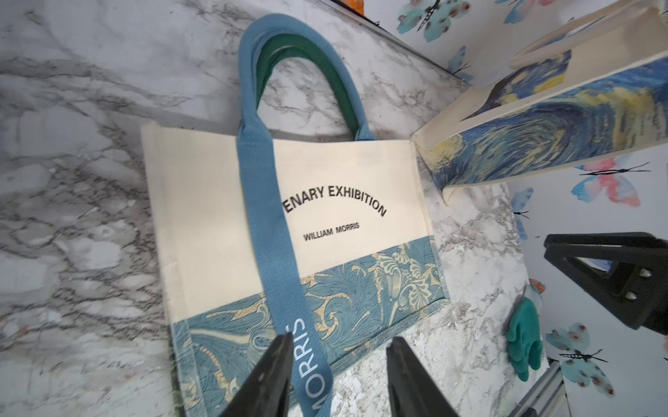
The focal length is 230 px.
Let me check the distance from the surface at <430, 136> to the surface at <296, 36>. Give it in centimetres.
28.4 cm
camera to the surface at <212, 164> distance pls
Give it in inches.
8.6 in
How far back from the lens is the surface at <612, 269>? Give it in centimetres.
21.1 cm
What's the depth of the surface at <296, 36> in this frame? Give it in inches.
11.5 in
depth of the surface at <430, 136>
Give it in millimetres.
446 mm
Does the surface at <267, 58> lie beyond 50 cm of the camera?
no
